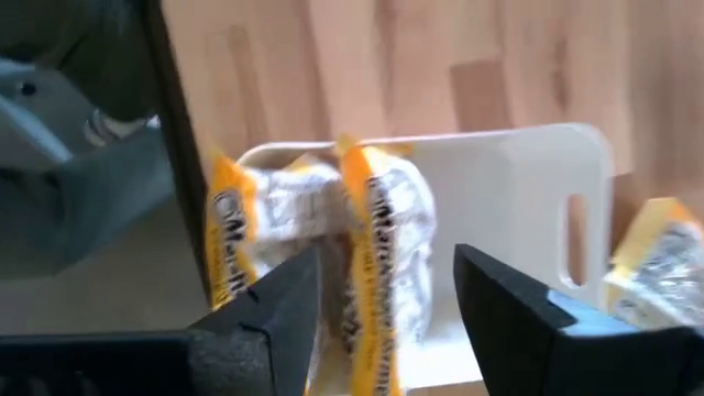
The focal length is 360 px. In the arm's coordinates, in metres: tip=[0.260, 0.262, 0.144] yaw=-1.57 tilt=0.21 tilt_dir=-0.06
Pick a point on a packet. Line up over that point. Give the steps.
Packet: pixel (389, 197)
Going straight down, the gripper lands at: (382, 229)
Offset right in the image: about 0.003 m
Offset up in the image: about 0.013 m
Image right, in the arm's axes = (cos(yaw), sin(yaw)) = (cos(-1.57), sin(-1.57)) = (0.001, -1.000)
Image up, in the arm's axes = (-sin(yaw), cos(yaw)) = (1.000, 0.001)
Move = offset right * image right + offset up * image up = 0.003 * (0.001, -1.000) + 0.013 * (1.000, 0.001) = (0.013, -0.003) m
Goal = tip + move = (0.260, 0.262) + (0.013, -0.003) = (0.273, 0.259) m
Distance to move = sqrt(0.013^2 + (-0.003)^2) = 0.013 m
Lined up before moving (within 0.02 m)? 0.013 < 0.02, so yes
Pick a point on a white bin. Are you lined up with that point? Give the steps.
White bin: pixel (504, 175)
Going straight down, the gripper lands at: (382, 229)
Offset right in the image: about 0.099 m
Offset up in the image: about 0.014 m
Image right, in the arm's axes = (cos(yaw), sin(yaw)) = (cos(-1.57), sin(-1.57)) = (0.001, -1.000)
Image up, in the arm's axes = (-sin(yaw), cos(yaw)) = (1.000, 0.001)
Move = offset right * image right + offset up * image up = 0.099 * (0.001, -1.000) + 0.014 * (1.000, 0.001) = (0.014, -0.099) m
Goal = tip + move = (0.260, 0.262) + (0.014, -0.099) = (0.274, 0.163) m
Distance to move = sqrt(0.014^2 + (-0.099)^2) = 0.100 m
Lined up (within 0.02 m)? 0.100 >= 0.02, so no
